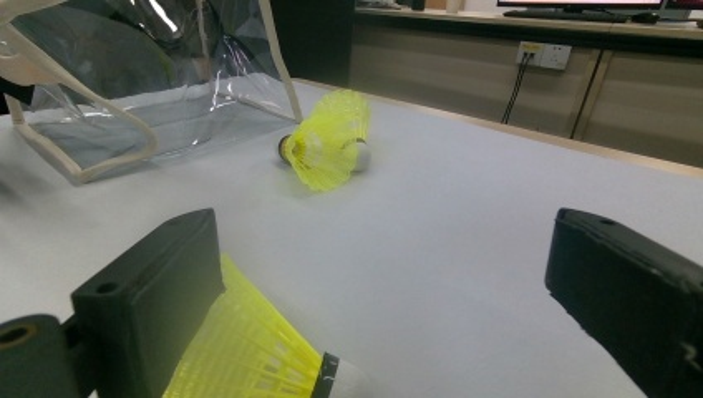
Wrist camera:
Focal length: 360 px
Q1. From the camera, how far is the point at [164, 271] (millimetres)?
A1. Roughly 63 millimetres

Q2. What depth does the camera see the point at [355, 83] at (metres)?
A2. Roughly 1.886 metres

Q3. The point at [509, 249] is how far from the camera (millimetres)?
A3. Roughly 240 millimetres

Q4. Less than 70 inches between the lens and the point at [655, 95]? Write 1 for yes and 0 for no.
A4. 1

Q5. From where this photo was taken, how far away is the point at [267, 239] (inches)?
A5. Roughly 9.6 inches

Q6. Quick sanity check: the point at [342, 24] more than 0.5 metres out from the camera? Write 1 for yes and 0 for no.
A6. 1

